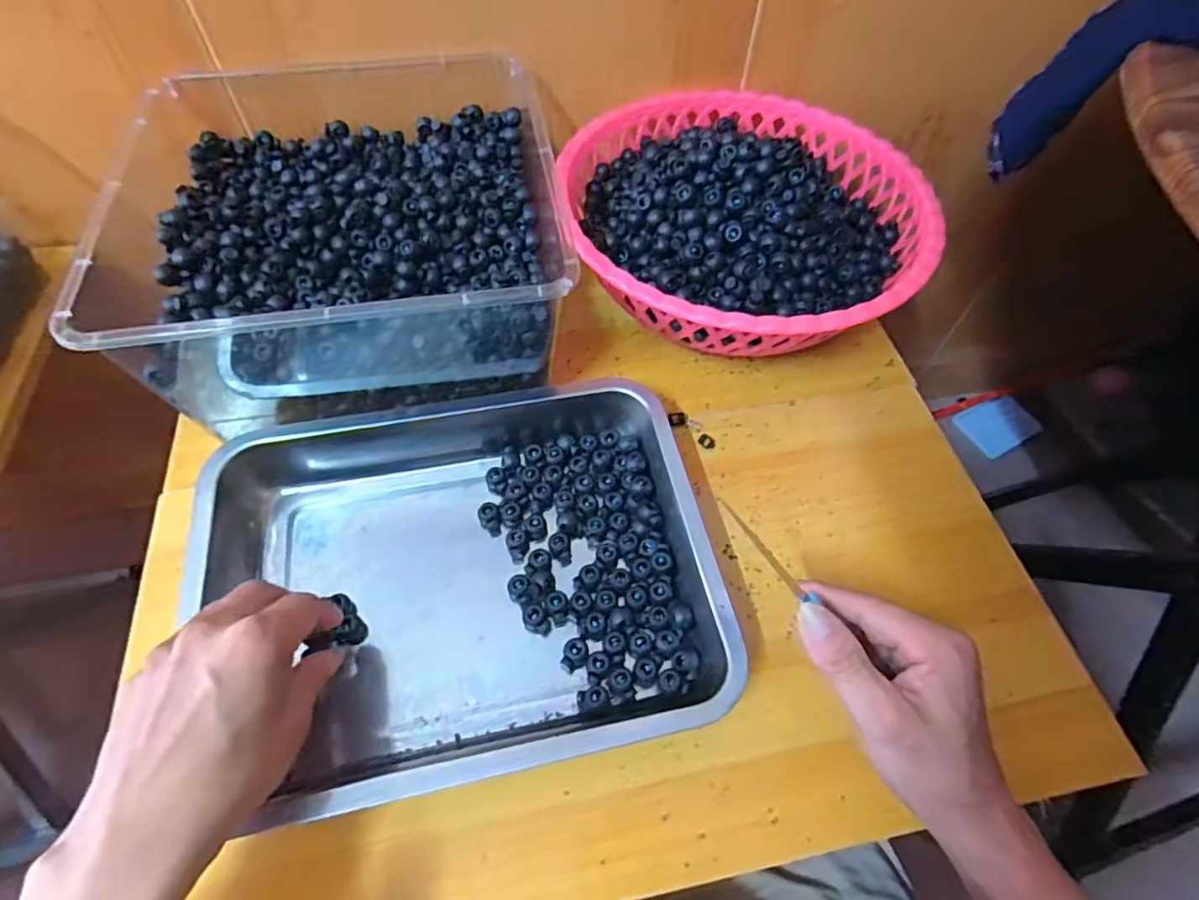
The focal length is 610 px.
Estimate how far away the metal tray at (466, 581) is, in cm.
39.6
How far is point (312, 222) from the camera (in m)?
0.415
